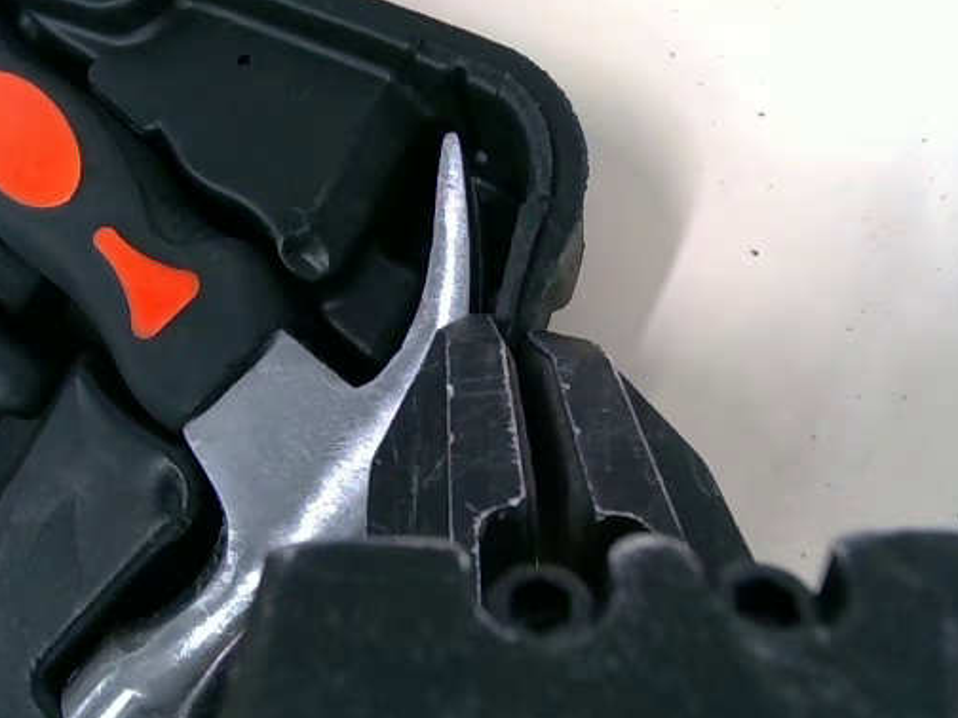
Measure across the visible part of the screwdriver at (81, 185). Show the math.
Actual span ≈ 2.9 cm
Edge pixels: (16, 251), (131, 136)
Span in pixels = √((131 - 16)² + (251 - 136)²) = 163 px
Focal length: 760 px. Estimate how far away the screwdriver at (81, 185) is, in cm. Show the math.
Distance = focal length × actual span / span in pixels = 760 × 2.9 / 163 = 13.5 cm
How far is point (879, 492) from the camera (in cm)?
11.2
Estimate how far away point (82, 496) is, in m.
0.121
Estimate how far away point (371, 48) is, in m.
0.139
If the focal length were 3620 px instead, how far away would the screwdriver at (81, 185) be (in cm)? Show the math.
Distance = focal length × actual span / span in pixels = 3620 × 2.9 / 163 = 64.4 cm
